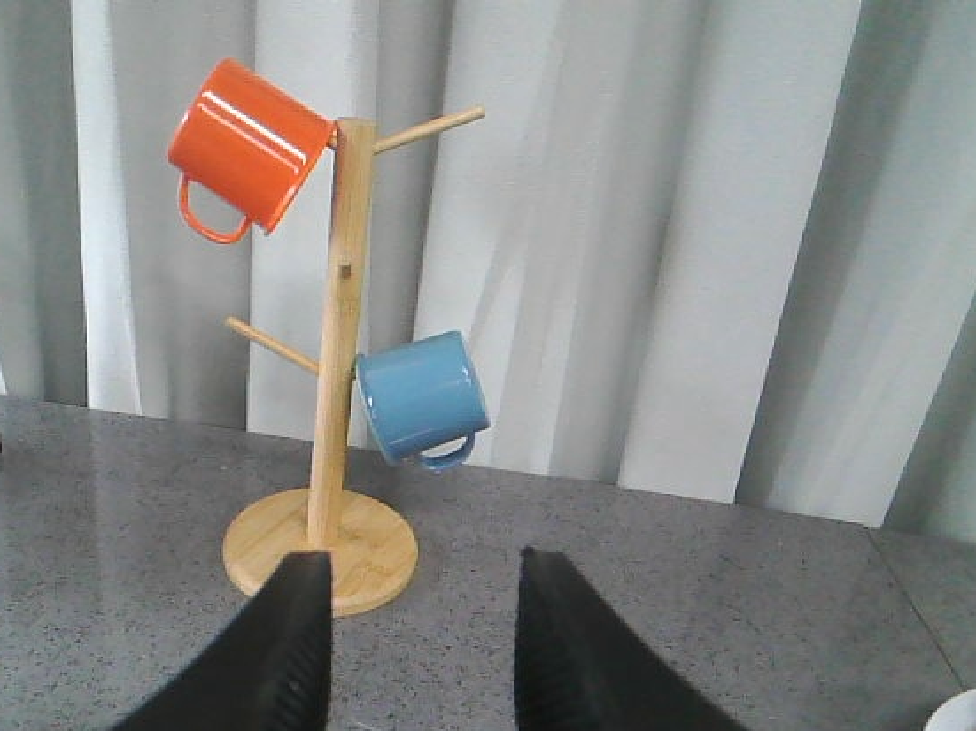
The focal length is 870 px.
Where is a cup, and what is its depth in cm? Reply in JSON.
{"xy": [248, 142], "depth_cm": 45.9}
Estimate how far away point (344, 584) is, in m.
0.561
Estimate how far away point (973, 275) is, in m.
0.610
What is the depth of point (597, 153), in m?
0.612
